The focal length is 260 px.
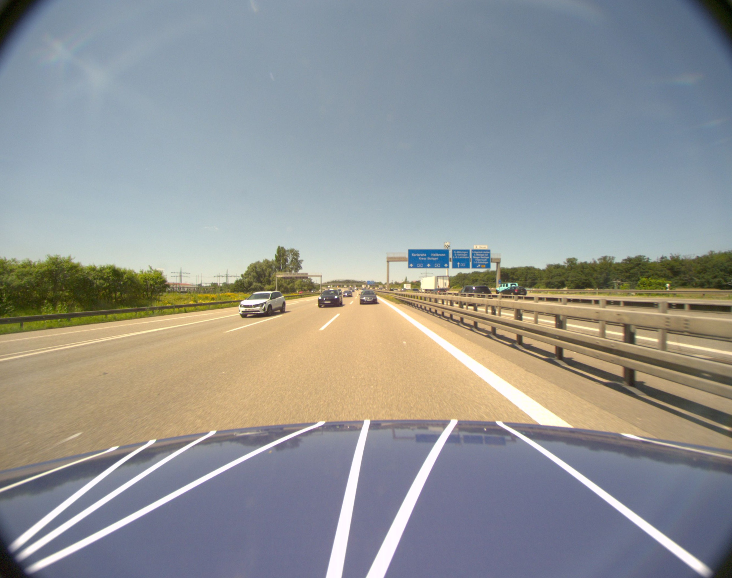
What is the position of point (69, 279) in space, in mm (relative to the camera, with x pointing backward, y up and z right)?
(-19699, 937, -22828)

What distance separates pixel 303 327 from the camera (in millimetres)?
11639

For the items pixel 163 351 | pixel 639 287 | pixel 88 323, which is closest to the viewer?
pixel 163 351

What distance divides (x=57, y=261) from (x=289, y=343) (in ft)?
73.3

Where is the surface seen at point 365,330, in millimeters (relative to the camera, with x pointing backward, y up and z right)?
(-10384, -1556, -79)

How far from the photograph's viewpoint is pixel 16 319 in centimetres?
1533

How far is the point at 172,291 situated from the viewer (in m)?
34.5

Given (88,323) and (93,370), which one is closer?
(93,370)

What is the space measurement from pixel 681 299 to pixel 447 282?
3347cm

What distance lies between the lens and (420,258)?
55866 mm

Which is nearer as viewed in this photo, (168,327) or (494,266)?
(168,327)

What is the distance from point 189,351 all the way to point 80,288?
20.4m

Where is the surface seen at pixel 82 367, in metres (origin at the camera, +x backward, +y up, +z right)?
(-6.32, -1.84, -7.00)

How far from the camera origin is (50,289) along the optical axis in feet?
57.7

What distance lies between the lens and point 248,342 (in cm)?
866

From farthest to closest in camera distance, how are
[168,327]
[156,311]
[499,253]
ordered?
[499,253] → [156,311] → [168,327]

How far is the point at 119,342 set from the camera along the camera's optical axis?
947 centimetres

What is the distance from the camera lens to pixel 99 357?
7.19m

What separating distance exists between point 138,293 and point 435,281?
50257mm

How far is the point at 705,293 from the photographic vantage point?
813 inches

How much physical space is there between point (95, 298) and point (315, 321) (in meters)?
22.3

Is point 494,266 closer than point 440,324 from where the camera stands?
No

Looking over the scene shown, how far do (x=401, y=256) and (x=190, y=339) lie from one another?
50.5 m
